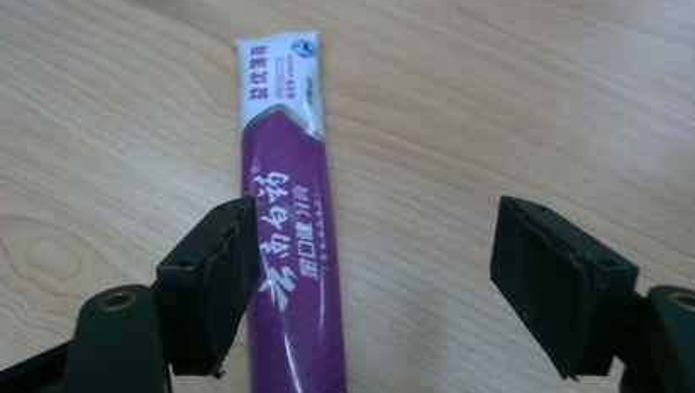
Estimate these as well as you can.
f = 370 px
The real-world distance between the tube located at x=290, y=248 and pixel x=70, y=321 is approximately 87 millimeters.
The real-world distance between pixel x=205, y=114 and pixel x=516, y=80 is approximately 162 millimeters.
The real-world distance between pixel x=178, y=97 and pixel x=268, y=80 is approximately 51 millimeters.
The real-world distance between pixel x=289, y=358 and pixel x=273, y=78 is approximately 117 millimeters.
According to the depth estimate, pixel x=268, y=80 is 165 millimeters from the camera.
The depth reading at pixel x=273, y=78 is 166 millimeters.
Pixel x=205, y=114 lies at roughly 178 millimeters from the camera.
